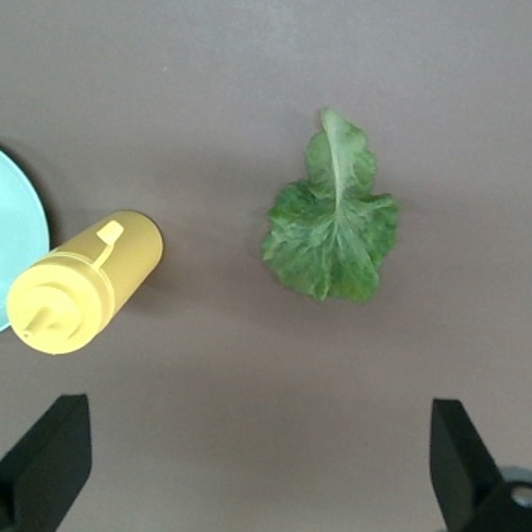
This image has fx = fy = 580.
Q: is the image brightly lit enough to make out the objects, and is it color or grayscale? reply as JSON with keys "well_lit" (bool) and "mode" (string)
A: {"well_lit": true, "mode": "color"}
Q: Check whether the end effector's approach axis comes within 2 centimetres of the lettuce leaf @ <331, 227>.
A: no
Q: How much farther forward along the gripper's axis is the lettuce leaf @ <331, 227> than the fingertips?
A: 34.8 centimetres
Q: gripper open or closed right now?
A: open
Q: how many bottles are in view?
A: just one
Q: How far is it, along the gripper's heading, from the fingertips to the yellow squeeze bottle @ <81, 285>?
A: 20.2 centimetres
